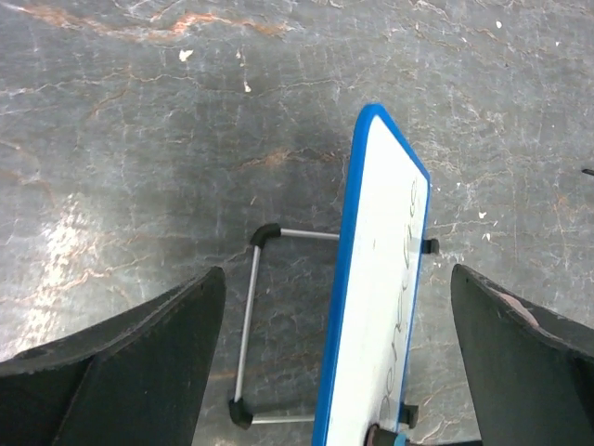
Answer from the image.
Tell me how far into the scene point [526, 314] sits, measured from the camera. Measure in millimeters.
89 mm

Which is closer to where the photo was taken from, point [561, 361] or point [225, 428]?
Point [561, 361]

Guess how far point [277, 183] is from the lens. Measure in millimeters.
322 mm

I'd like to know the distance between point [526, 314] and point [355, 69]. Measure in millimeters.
297 mm

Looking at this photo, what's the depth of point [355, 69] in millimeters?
343 mm

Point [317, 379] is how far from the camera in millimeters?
341 mm

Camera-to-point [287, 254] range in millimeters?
327 mm

